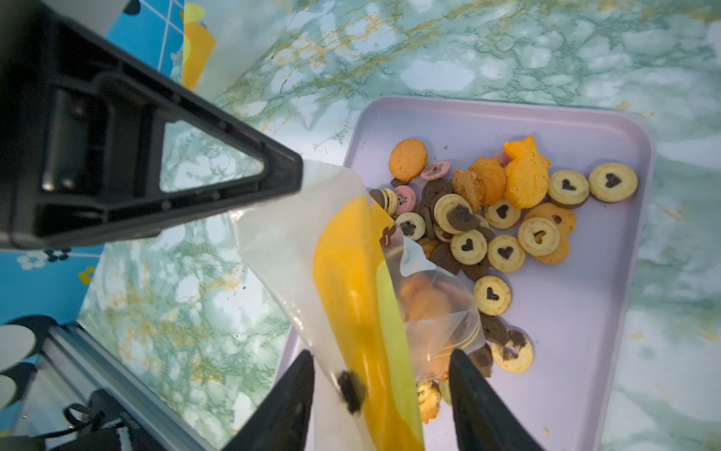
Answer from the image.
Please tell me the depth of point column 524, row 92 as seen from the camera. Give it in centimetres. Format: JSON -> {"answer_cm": 25.4}
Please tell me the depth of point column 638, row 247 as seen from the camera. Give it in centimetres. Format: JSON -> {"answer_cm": 19.7}
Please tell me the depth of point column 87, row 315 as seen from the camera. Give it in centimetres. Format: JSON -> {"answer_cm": 44.5}
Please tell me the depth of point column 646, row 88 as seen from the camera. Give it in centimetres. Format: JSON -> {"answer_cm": 21.9}
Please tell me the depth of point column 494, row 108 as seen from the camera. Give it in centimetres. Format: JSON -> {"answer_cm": 25.1}
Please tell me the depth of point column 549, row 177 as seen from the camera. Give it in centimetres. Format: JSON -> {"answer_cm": 21.1}
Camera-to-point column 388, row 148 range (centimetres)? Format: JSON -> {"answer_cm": 29.1}
